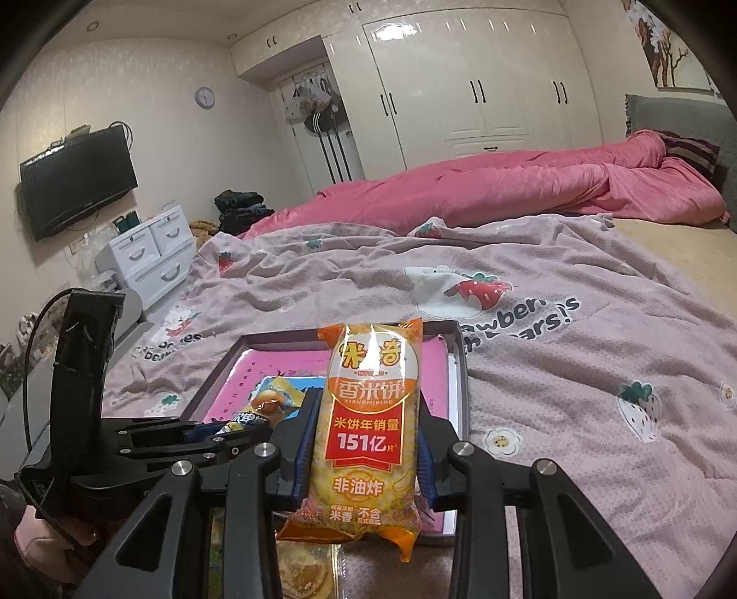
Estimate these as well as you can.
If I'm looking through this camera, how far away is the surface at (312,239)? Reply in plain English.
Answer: 641 mm or so.
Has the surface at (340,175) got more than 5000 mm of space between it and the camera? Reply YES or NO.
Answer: NO.
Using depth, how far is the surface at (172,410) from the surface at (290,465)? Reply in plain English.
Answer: Straight line: 371 mm.
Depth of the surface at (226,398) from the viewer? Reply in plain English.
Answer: Maybe 324 mm.
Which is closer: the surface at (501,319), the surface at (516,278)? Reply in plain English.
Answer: The surface at (501,319) is closer.
